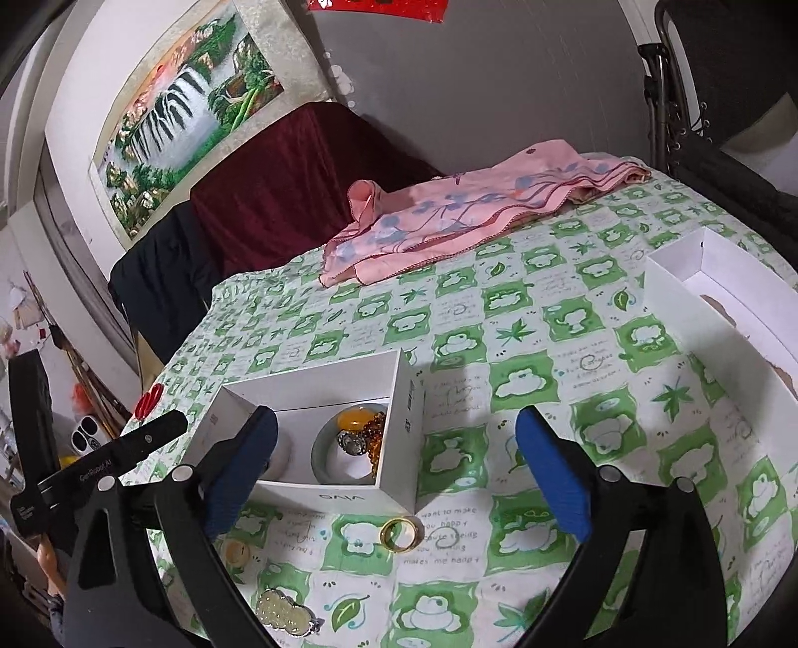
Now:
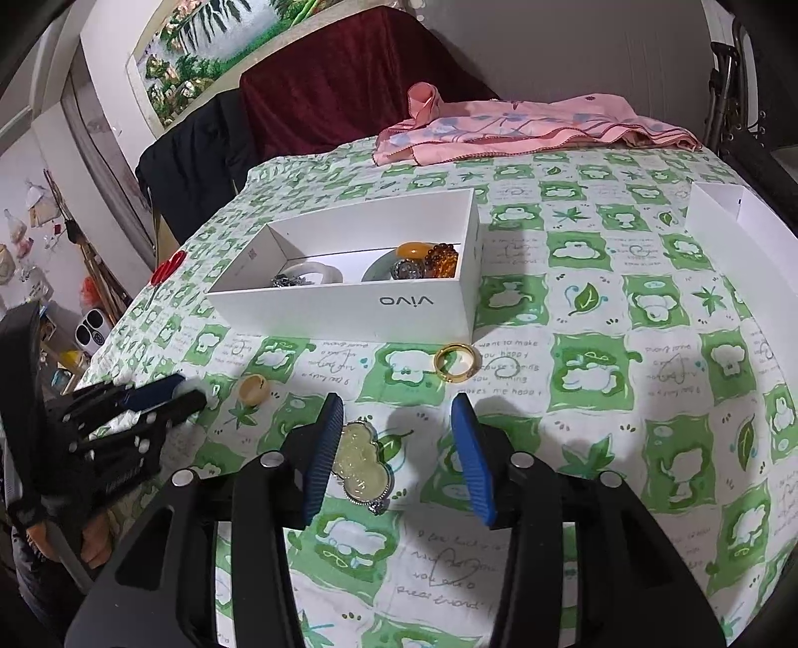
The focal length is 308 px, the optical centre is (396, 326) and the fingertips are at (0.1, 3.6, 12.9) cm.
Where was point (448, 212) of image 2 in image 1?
[378, 378]
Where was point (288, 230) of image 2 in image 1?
[242, 391]
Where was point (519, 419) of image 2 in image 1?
[458, 585]
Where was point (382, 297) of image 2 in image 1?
[321, 495]
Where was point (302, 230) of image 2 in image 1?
[255, 392]
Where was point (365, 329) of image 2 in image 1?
[319, 507]
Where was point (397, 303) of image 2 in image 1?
[334, 498]
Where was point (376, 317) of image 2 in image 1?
[324, 503]
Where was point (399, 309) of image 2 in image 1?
[338, 501]
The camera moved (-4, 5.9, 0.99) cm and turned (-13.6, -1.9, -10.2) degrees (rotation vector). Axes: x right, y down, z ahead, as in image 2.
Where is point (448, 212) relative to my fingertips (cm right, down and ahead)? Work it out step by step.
Match in image 1: (378, 378)
Lens distortion: too large to triangulate
Depth by eye ≈ 20.0 cm
Right of the camera ≈ 3.6 cm
Down from the camera ≈ -7.9 cm
From the fingertips = (right, down, depth) - fingertips = (3.6, -7.9, 20.0) - (0.1, 3.6, 12.9) = (3.5, -11.5, 7.1) cm
Between the fingers? no
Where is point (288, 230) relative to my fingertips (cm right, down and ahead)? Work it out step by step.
Match in image 1: (242, 391)
Lens distortion: too large to triangulate
Depth by eye ≈ 25.3 cm
Right of the camera ≈ -9.7 cm
Down from the camera ≈ -8.6 cm
From the fingertips = (right, down, depth) - fingertips = (-9.7, -8.6, 25.3) - (0.1, 3.6, 12.9) = (-9.8, -12.2, 12.4) cm
Between the fingers? no
